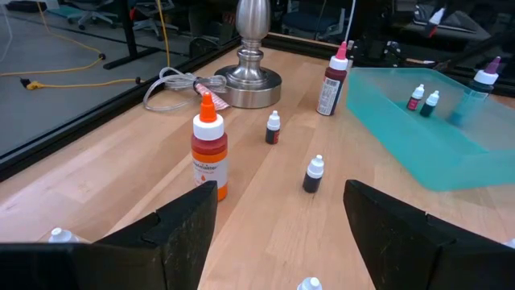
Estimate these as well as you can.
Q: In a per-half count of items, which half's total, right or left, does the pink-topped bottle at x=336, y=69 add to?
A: Right.
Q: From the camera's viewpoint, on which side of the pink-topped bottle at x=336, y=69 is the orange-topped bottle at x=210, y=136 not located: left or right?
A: Right.
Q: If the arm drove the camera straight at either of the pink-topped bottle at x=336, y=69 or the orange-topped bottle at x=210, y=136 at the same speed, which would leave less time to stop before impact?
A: The orange-topped bottle.
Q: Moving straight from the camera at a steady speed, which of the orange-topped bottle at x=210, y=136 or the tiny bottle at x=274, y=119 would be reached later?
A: The tiny bottle.
